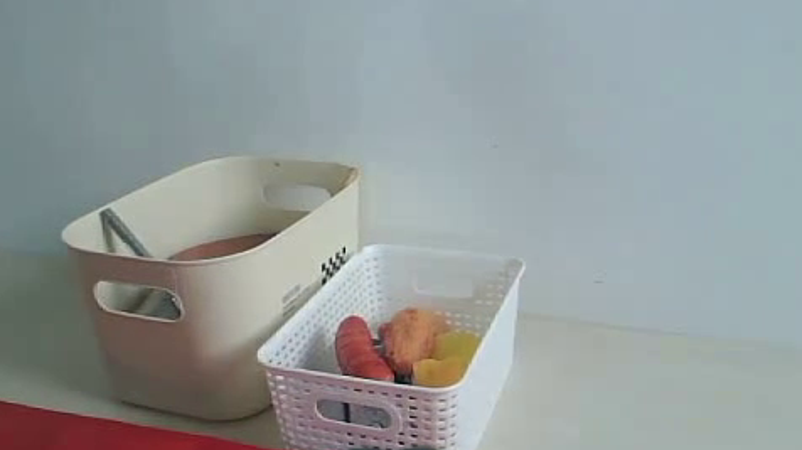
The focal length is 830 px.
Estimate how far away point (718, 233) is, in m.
0.69
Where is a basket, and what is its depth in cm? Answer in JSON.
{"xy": [182, 327], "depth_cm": 60.8}
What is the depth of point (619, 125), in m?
0.68
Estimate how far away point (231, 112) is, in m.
0.82
